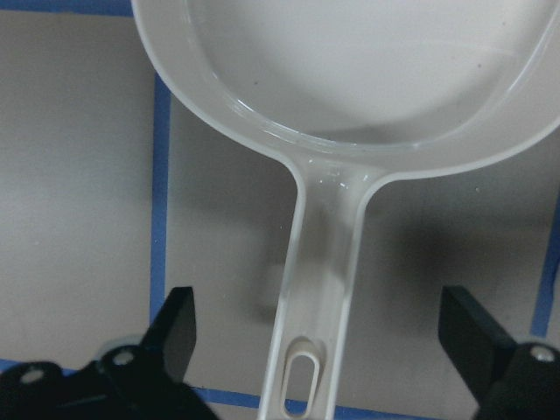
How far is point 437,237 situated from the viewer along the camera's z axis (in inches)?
9.75

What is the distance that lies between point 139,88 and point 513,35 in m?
0.222

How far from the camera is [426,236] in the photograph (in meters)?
0.248

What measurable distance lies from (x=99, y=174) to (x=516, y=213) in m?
0.261

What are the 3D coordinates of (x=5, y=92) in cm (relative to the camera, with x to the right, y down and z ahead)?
(-18.2, -7.6, 26.3)

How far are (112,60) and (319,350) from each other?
215 millimetres

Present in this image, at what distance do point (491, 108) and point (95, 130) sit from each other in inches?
9.44

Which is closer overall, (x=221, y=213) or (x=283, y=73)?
(x=283, y=73)

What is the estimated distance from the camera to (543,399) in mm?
88

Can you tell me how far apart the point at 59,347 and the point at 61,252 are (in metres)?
0.065

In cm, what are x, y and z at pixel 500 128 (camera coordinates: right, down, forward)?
(11.5, -4.3, 21.6)

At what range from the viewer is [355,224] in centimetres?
20.8

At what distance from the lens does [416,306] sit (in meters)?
0.250

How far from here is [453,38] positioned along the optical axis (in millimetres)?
227

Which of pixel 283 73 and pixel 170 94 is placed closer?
pixel 283 73

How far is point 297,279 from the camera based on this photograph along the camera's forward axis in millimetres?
205

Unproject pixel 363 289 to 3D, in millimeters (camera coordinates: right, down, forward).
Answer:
(50, 50, 252)

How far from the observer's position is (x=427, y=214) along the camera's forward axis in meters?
0.247

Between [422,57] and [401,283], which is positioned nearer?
[422,57]

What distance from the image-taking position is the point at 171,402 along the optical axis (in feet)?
0.279

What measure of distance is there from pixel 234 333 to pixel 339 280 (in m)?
0.092
